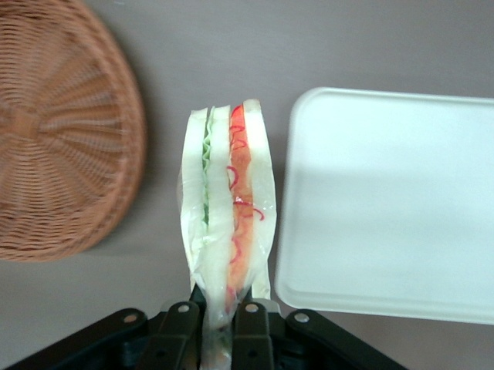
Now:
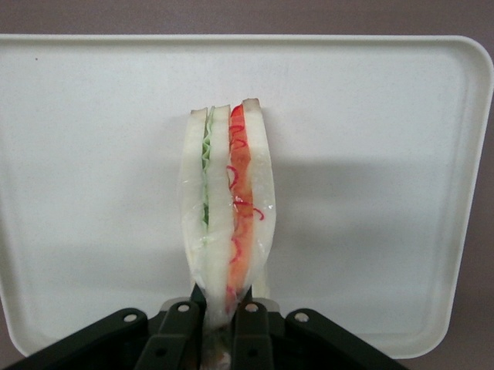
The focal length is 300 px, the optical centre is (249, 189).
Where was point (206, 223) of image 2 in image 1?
moved
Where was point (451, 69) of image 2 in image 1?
out of view
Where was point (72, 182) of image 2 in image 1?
[343, 183]
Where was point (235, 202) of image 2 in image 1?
moved
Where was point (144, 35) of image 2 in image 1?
[424, 93]
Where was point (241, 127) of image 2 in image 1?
moved
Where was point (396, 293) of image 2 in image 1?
out of view
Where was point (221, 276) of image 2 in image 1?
moved
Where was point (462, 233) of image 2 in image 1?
out of view
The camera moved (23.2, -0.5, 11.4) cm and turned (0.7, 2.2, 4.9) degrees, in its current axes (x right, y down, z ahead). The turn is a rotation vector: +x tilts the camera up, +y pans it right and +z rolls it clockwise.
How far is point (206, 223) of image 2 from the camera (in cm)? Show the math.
In image 1: it moved, so can't triangulate
Estimated depth ≈ 13.9 cm
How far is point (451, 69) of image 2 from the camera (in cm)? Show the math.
In image 1: out of view, so can't triangulate
Estimated depth ≈ 21.6 cm
